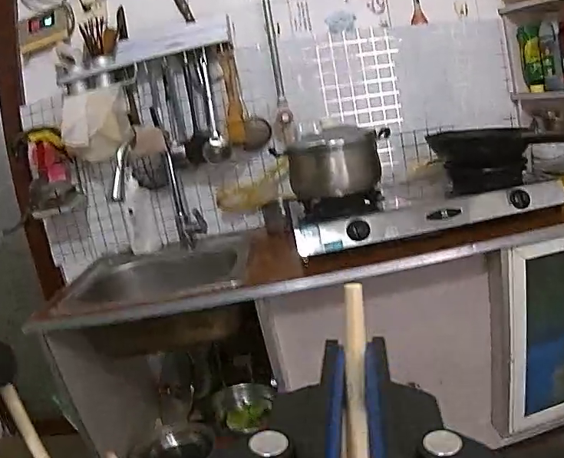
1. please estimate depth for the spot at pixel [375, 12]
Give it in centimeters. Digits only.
144.2
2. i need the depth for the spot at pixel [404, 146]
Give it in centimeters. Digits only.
153.9
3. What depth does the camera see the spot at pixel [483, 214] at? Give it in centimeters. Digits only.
107.5
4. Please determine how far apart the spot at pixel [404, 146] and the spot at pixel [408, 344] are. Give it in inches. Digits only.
27.8
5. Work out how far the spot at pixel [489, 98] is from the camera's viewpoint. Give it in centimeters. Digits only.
150.7
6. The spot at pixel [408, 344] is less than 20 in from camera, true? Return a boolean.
false
